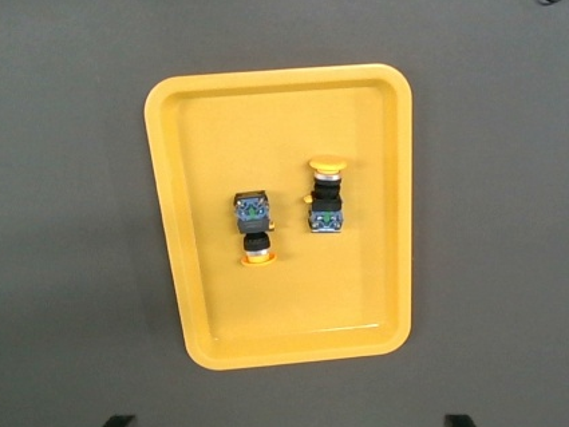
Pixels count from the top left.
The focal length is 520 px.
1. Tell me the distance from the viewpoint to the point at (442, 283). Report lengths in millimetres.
614
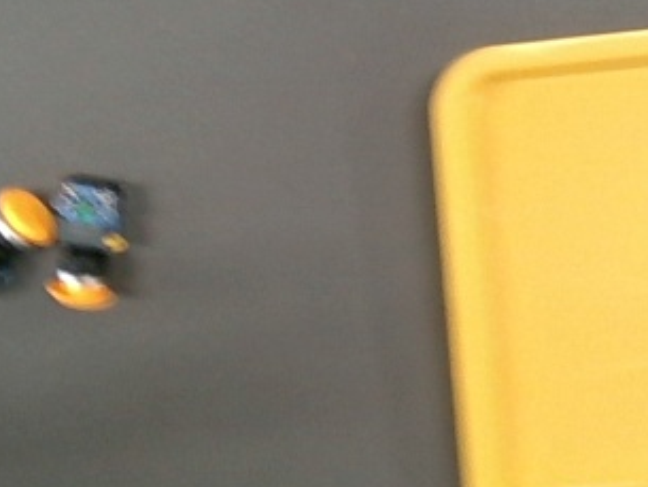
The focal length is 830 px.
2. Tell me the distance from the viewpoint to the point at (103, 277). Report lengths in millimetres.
534
